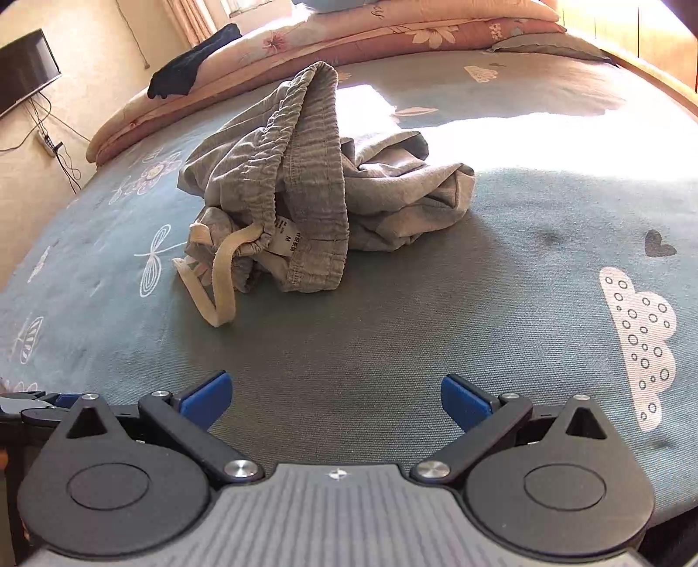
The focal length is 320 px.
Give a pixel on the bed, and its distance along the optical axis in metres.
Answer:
(436, 340), 0.211 metres

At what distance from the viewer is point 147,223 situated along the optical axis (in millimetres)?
458

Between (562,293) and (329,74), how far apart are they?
0.802 ft

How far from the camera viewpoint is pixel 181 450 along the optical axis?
6.2 cm

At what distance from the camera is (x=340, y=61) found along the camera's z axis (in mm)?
799

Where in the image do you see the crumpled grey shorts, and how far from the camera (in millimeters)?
(306,183), 212 millimeters

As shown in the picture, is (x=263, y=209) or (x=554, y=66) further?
(x=554, y=66)

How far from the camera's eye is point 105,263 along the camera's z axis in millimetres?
431

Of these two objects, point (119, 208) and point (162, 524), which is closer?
point (162, 524)

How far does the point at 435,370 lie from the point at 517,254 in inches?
4.70

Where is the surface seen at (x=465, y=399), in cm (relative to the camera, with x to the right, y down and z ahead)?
(4.6, 3.6, 10.8)

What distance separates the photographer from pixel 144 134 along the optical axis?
101.7 centimetres

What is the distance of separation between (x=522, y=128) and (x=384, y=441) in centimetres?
41.5

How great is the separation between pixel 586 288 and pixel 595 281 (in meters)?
0.013

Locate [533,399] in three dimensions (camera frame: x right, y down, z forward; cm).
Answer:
(12.0, 6.2, 16.7)

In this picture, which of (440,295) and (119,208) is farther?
(119,208)

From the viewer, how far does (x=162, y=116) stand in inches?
37.61

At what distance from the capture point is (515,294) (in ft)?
0.696

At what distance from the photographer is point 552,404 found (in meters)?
0.162
